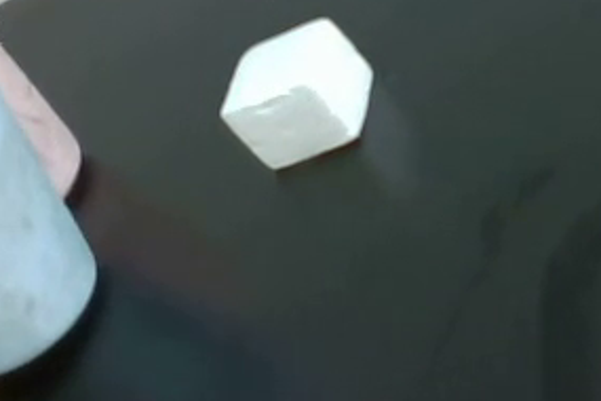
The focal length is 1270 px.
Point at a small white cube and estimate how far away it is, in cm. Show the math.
Pixel: (298, 93)
Endpoints: (229, 124), (369, 65)
Size in pixels = √((369 - 229)² + (124 - 65)²) = 152 px
Real size ≈ 4.9 cm
Depth = focal length · real size / size in pixels = 1270 · 4.9 / 152 = 40.9 cm
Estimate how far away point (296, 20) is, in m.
0.470
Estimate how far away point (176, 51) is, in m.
0.503
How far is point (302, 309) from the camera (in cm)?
35.3
